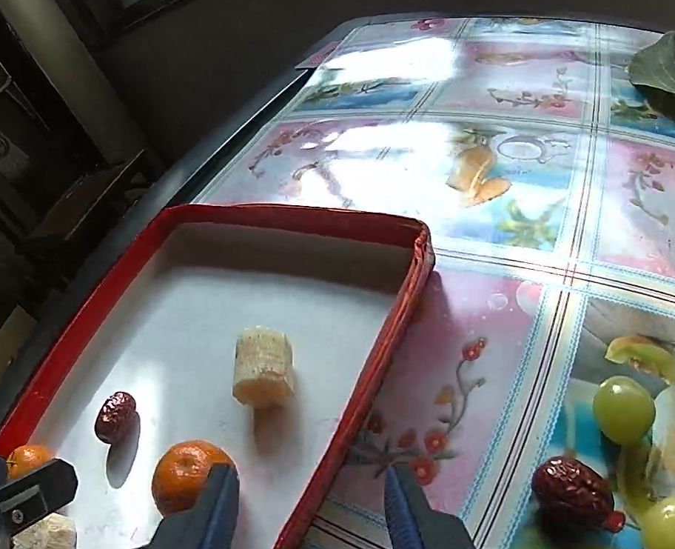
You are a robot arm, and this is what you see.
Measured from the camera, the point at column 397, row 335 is 7.2 inches away.
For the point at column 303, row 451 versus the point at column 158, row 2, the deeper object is the point at column 158, row 2.
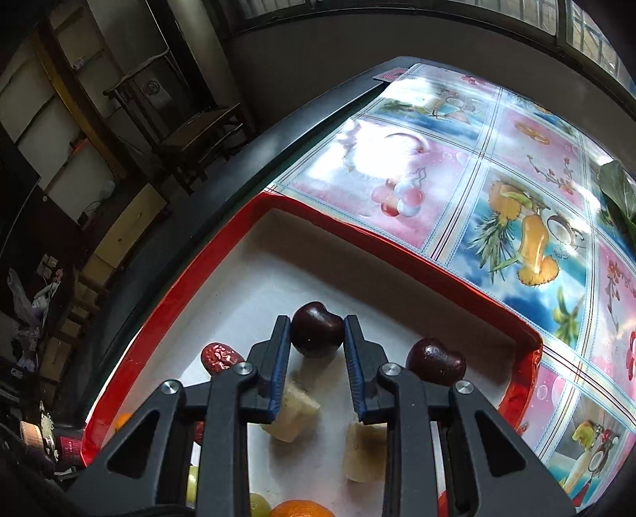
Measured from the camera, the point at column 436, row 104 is 9.2 inches away.
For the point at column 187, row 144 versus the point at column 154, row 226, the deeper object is the point at column 154, row 226.
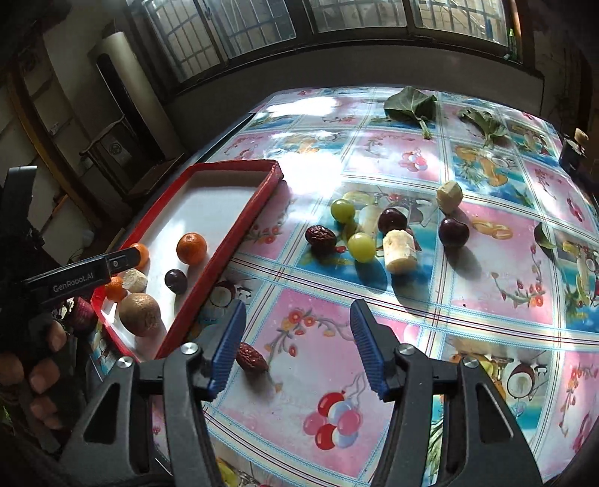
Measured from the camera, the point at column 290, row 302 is 7.7 inches away.
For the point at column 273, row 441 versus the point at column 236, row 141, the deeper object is the point at column 236, row 141.
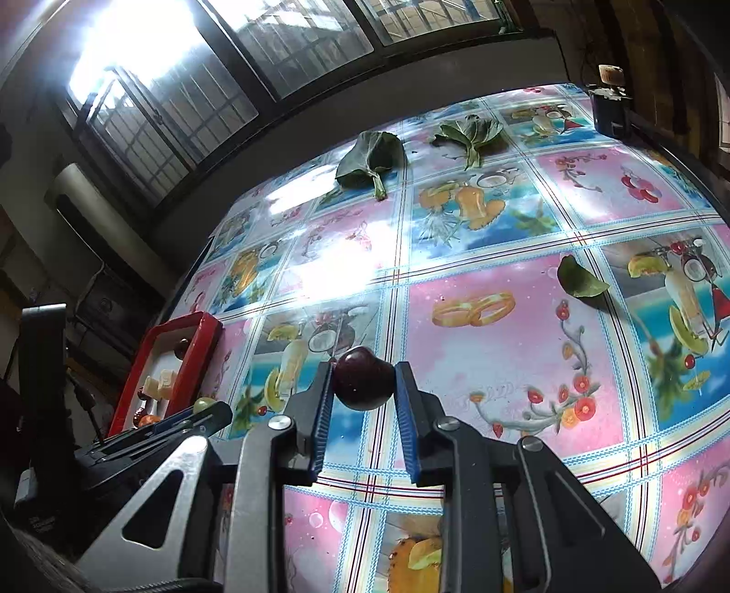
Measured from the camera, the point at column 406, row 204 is 10.8 inches away.
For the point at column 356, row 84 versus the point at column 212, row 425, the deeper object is the point at column 356, row 84.
